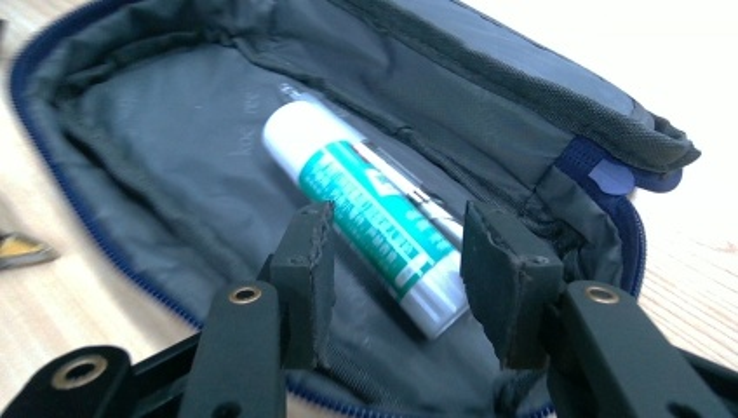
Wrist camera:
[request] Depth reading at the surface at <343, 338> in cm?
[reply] about 12 cm
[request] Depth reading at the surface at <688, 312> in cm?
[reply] about 14 cm
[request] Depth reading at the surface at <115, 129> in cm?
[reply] about 15 cm
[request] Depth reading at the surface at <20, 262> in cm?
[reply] about 13 cm
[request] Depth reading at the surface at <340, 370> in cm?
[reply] about 11 cm
